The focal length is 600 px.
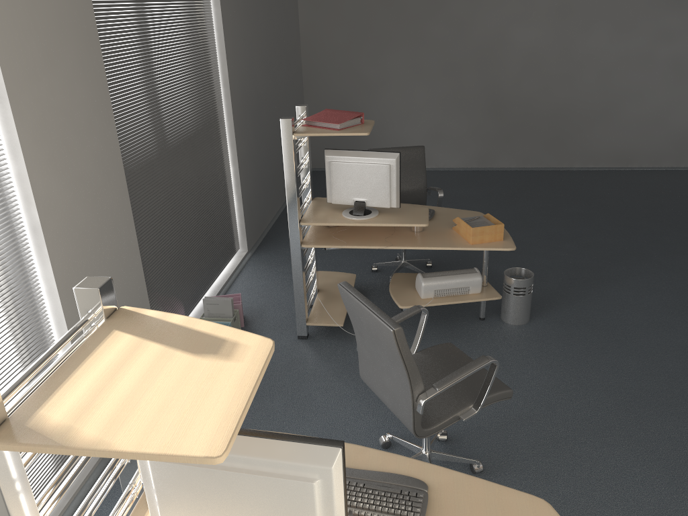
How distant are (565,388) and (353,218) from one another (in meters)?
1.68

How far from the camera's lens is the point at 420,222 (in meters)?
3.83

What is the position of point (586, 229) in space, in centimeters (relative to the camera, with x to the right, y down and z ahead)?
(244, -29, 601)

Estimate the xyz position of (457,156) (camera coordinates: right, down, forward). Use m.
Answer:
(1.55, -1.39, 8.16)

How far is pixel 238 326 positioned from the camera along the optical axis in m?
4.32

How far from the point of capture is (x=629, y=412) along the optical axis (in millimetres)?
3391

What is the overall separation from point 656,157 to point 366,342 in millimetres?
6706

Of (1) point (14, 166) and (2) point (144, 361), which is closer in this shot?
(2) point (144, 361)

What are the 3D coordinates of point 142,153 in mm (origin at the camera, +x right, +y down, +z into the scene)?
(-1251, -647, 3691)

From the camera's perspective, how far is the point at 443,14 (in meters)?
7.48

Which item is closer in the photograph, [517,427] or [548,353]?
[517,427]

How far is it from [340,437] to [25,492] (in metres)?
2.20

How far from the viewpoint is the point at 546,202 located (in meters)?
6.82

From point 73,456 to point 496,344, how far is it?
314 cm

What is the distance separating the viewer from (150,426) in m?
1.15

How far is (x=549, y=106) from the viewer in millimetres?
7750

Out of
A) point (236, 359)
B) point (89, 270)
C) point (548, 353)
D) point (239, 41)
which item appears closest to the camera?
point (236, 359)

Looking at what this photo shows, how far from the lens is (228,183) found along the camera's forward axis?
5317mm

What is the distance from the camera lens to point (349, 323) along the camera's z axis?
14.6ft

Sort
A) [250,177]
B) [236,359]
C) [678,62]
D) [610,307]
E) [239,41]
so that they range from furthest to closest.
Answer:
[678,62] → [250,177] → [239,41] → [610,307] → [236,359]

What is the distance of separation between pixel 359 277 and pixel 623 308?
6.86 feet

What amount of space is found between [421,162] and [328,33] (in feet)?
11.5
